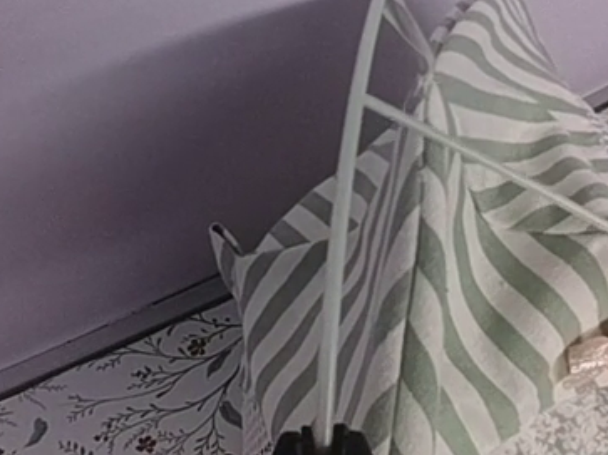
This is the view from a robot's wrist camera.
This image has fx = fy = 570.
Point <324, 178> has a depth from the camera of 500 mm.
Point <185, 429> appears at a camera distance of 420 mm.
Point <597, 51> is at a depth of 626 mm.
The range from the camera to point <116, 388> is 437 mm.
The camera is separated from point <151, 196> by 403 mm.
